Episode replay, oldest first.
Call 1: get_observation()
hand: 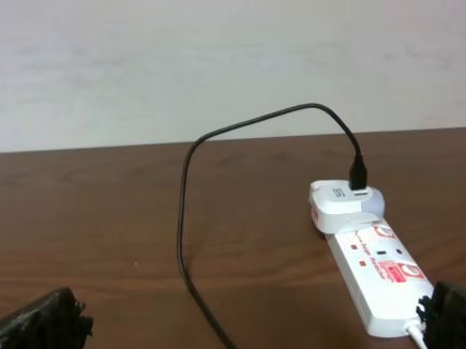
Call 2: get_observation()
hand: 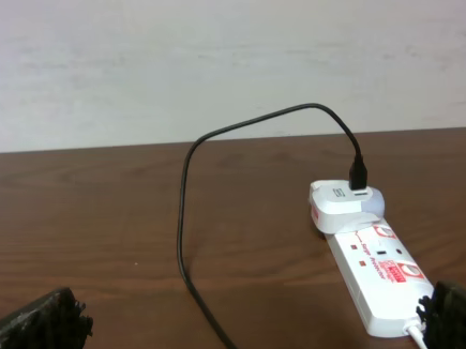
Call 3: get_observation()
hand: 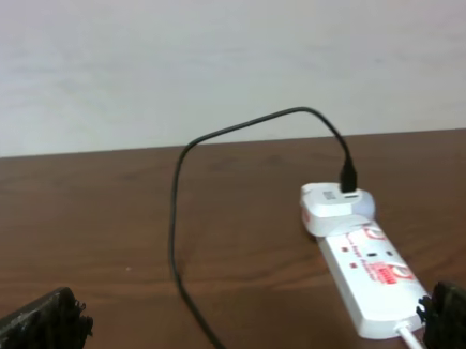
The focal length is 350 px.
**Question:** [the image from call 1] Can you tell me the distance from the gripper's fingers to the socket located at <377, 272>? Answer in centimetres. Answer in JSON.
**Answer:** {"estimate_cm": 22.9}

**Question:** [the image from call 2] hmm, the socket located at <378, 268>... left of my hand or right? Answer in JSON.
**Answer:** {"estimate": "right"}

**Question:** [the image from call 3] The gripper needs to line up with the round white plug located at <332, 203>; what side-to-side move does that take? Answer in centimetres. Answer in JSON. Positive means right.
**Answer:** {"right_cm": 8.1}

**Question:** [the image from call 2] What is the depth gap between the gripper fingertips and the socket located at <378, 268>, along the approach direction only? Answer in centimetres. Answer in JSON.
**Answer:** {"estimate_cm": 17.1}

